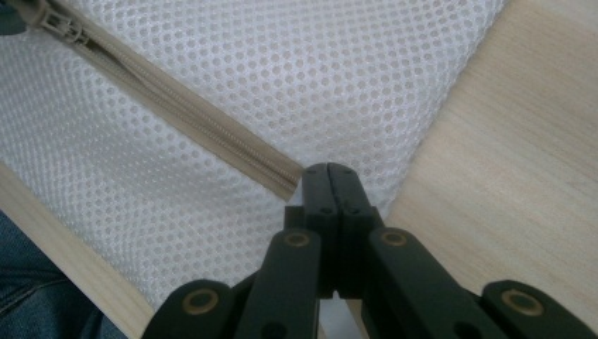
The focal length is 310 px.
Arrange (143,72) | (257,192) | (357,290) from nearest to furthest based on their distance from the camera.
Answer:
(357,290), (257,192), (143,72)

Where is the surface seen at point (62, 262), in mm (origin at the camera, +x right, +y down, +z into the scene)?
(-99, 39, 128)

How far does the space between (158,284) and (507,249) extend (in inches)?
4.62

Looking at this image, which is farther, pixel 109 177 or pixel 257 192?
pixel 109 177

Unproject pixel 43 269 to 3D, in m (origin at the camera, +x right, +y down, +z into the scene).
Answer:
(-0.187, 0.073, 0.222)

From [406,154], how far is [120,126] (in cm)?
10.8

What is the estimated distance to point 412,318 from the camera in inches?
1.88

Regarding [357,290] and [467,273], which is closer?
[357,290]

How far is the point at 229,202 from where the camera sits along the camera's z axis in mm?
97

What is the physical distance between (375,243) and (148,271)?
7.9 centimetres

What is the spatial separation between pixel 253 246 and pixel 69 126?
0.097m

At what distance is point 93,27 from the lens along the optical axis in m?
0.125

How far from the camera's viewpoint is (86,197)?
0.407ft

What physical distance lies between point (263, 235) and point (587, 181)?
109 mm

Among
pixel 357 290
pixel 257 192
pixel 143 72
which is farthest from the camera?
pixel 143 72

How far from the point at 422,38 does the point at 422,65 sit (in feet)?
0.038

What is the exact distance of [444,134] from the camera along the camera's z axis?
0.110 meters

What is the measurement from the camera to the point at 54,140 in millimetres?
129

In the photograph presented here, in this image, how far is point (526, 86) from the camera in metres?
0.107

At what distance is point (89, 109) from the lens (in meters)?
0.122

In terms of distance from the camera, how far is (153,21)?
12.5 centimetres

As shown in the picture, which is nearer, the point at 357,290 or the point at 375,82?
the point at 357,290

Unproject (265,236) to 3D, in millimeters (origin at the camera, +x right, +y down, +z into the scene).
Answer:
(-10, 21, 96)
